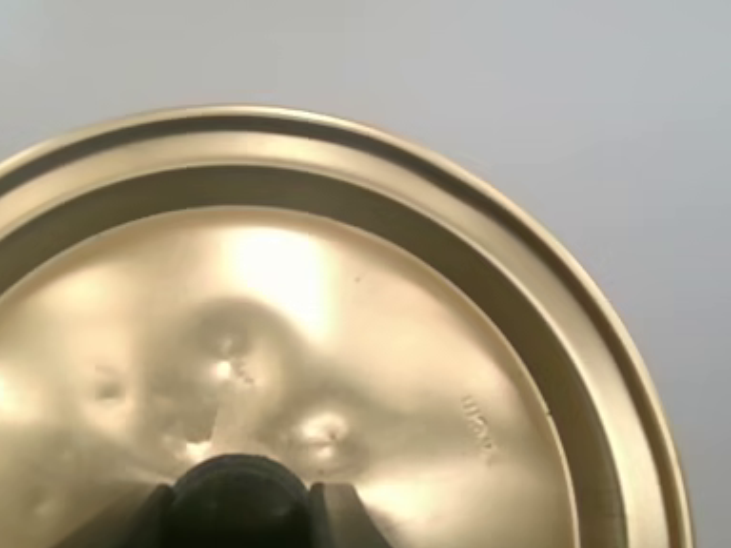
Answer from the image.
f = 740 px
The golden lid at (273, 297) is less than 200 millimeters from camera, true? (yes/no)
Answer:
yes
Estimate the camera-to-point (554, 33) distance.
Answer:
around 452 millimeters
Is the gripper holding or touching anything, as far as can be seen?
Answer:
It cannot be determined clearly from this view.
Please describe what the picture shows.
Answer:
The picture shows a close view of a round, shiny golden metal object with a raised rim and several dents, set against a plain pale grey background, with a dark shape at the bottom edge.
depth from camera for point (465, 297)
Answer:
around 156 millimeters
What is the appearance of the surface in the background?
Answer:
A plain, pale grey surface.
